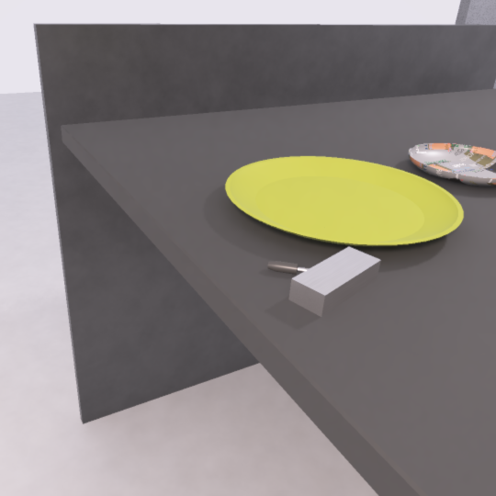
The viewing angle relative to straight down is 62°.
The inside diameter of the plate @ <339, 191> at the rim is 0.238 m.
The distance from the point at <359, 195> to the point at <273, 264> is 0.208 m.
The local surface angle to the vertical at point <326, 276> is 90°.
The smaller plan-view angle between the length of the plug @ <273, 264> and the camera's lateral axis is 10°.
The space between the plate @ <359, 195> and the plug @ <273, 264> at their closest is 0.033 m.
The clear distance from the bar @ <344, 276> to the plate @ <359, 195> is 0.005 m.
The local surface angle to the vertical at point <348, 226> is 90°.
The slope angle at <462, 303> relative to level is 0°.
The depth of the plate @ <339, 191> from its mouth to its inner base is 0.015 m.
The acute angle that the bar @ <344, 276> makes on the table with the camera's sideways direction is 48°.
